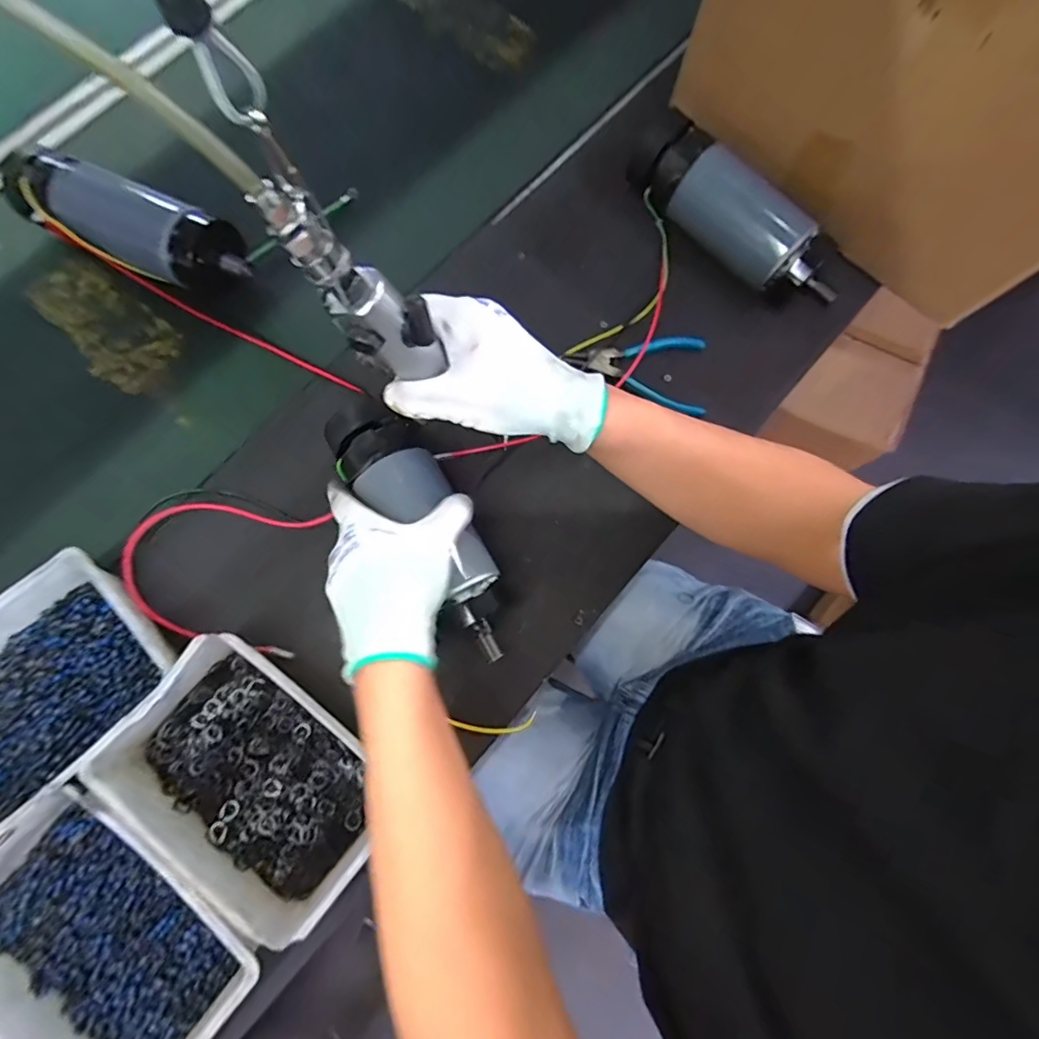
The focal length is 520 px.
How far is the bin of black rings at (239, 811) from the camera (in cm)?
39.7
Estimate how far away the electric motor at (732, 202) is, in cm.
50.2
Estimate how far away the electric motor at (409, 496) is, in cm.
42.5
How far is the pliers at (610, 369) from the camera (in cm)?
49.6
